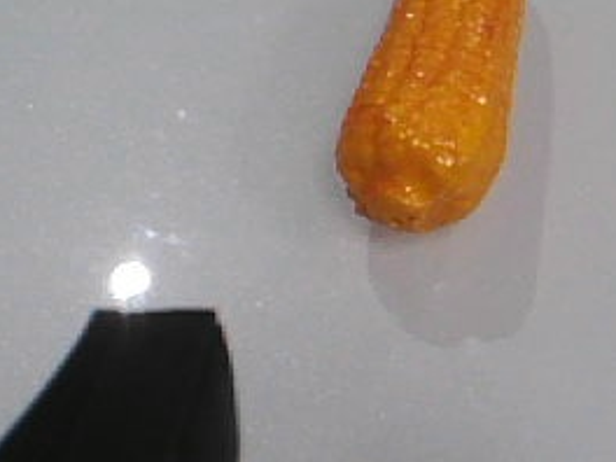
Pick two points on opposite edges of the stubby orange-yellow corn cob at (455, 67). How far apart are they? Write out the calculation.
Actual span ≈ 4.1 cm
Endpoints: (382, 38), (512, 90)
Apparent span = √((512 - 382)² + (90 - 38)²) = 140 px
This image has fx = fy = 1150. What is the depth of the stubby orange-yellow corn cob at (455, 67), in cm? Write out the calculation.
Distance = focal length · actual span / apparent span = 1150 · 4.1 / 140 = 33.7 cm
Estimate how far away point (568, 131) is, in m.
0.367
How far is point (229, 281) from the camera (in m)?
0.329
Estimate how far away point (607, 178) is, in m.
0.356
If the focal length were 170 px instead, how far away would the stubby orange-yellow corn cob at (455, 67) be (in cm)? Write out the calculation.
Distance = focal length · actual span / apparent span = 170 · 4.1 / 140 = 5.0 cm
